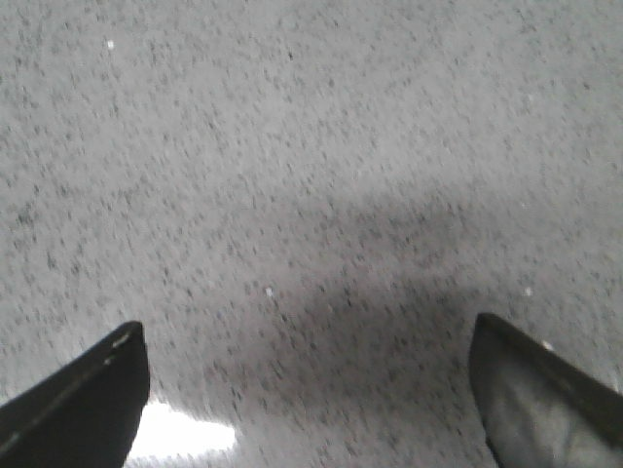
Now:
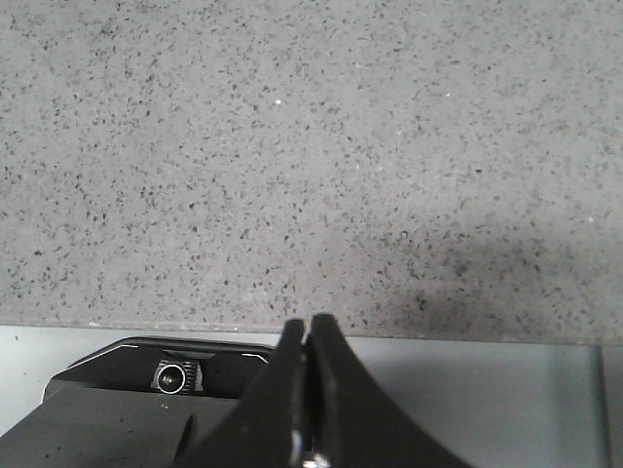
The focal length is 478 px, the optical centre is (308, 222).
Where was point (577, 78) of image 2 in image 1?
[485, 246]
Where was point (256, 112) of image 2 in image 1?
[191, 299]
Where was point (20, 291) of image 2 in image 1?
out of view
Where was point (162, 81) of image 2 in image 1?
[89, 272]
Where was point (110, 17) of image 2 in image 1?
[27, 202]
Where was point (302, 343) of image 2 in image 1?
on the gripper
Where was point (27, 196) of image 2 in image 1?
out of view
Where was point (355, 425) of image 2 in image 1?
on the gripper
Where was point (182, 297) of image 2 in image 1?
out of view
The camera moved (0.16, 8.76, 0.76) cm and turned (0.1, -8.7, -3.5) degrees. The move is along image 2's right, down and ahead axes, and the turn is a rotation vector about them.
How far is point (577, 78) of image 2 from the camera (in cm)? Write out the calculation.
Match in image 1: (485, 246)
Lens distortion: small
Corrected for the turn = (485, 246) rotated by (-0.1, 8.7, 3.5) degrees = (571, 262)
Parallax in y = 262 − 78 = 184 px
Pixels from centre = 262 − 222 = 40 px
Depth = (focal length × move down − pixels from centre × move ahead) / parallax = (478 × 8.76 − 40 × 0.76) / 184 = (4187.28 − 30.4) / 184 = 4156.88 / 184 = 22.6 cm
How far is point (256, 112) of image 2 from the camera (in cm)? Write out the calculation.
Match in image 1: (191, 299)
Lens distortion: small
Corrected for the turn = (191, 299) rotated by (-0.1, 8.7, 3.5) degrees = (261, 293)
Parallax in y = 293 − 112 = 181 px
Pixels from centre = 293 − 222 = 71 px
Depth = (focal length × move down − pixels from centre × move ahead) / parallax = (478 × 8.76 − 71 × 0.76) / 181 = (4187.28 − 53.96) / 181 = 4133.32 / 181 = 22.8 cm
